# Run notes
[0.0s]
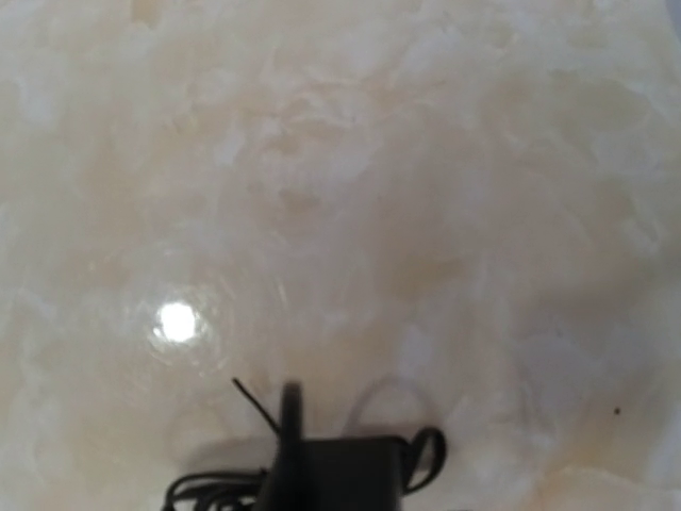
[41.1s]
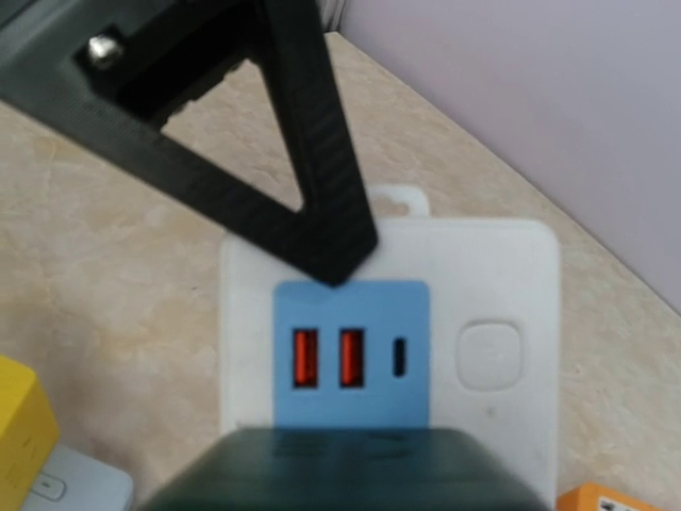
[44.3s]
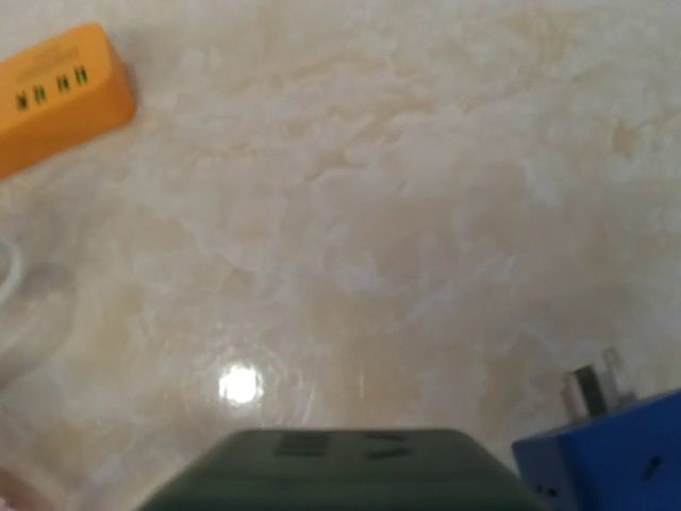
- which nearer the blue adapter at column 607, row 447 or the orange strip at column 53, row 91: the blue adapter
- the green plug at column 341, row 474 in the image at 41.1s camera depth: 0.075 m
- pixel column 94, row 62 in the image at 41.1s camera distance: 0.089 m
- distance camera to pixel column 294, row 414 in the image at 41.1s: 0.111 m
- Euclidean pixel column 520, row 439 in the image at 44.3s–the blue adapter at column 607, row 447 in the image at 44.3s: 0.059 m
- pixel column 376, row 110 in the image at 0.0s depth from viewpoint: 0.159 m
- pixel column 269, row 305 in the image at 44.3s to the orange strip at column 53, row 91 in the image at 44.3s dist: 0.142 m
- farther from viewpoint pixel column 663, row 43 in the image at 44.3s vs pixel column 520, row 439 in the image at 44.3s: pixel column 663, row 43 in the image at 44.3s
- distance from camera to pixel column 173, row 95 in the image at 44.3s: 0.261 m
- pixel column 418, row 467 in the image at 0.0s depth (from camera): 0.141 m
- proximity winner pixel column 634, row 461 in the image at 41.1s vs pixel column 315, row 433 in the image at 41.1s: pixel column 315, row 433 in the image at 41.1s
